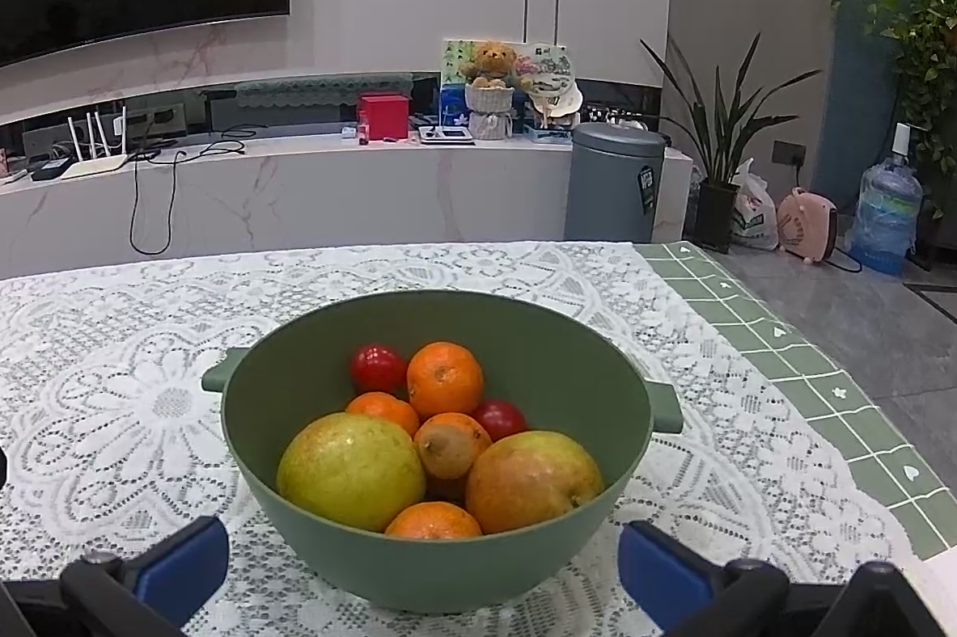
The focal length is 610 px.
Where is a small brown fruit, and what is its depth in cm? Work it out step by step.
Pixel: (446, 446)
Edge pixels: (421, 426), (472, 464)
Span in pixels = sqrt((472 - 421)**2 + (464 - 426)**2) = 64 px
Actual span ~ 3.0 cm
Depth = focal length * actual span / span in pixels = 610 * 3.0 / 64 = 28.6 cm
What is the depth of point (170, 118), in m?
1.622
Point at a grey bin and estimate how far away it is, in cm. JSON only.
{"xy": [611, 183], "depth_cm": 142.3}
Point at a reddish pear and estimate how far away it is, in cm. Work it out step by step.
Pixel: (532, 480)
Edge pixels: (466, 505), (590, 454)
Span in pixels = sqrt((590 - 466)**2 + (505 - 454)**2) = 134 px
Actual span ~ 6.0 cm
Depth = focal length * actual span / span in pixels = 610 * 6.0 / 134 = 27.3 cm
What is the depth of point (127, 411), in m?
0.380
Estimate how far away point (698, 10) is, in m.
1.584
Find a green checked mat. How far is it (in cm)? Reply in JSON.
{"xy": [838, 394], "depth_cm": 40.5}
